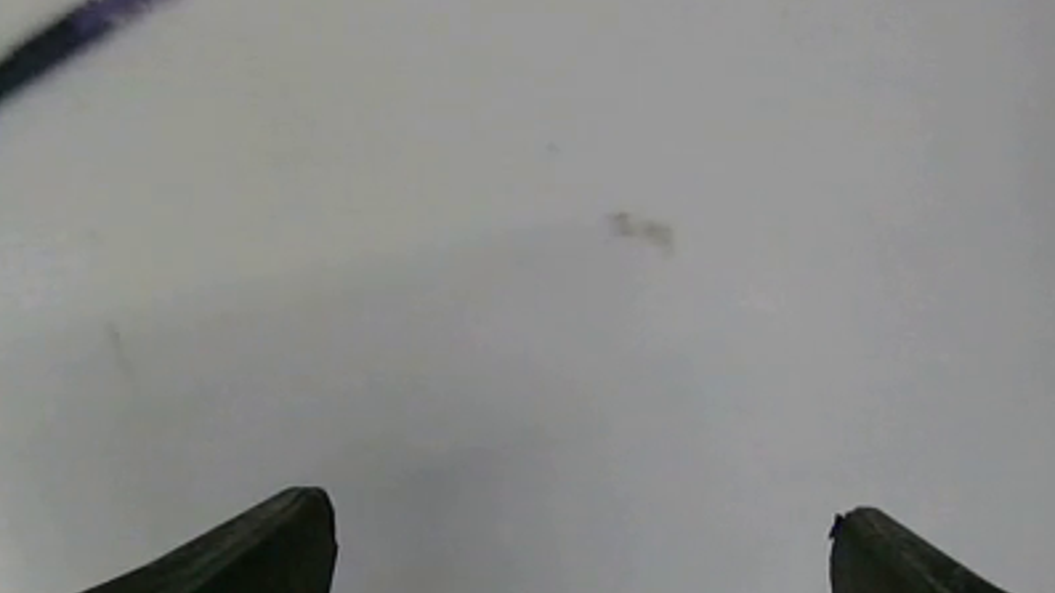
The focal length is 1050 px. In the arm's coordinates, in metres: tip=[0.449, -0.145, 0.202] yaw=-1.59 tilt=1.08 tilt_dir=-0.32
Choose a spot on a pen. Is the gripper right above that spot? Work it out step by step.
Pen: at (3, 75)
Going straight down, the gripper lands at: (299, 527)
Offset right in the image ≈ -0.086 m
Offset up in the image ≈ 0.120 m
Image right, in the arm's axes = (cos(yaw), sin(yaw)) = (cos(-1.59), sin(-1.59)) = (-0.019, -1.000)
Image up, in the arm's axes = (-sin(yaw), cos(yaw)) = (1.000, -0.019)
Move = offset right * image right + offset up * image up = -0.086 * (-0.019, -1.000) + 0.120 * (1.000, -0.019) = (0.122, 0.084) m
New position = tip + move = (0.449, -0.145) + (0.122, 0.084) = (0.571, -0.061) m
Distance to move = sqrt(0.122^2 + 0.084^2) = 0.148 m
Lined up (within 0.02 m)? 0.148 >= 0.02, so no
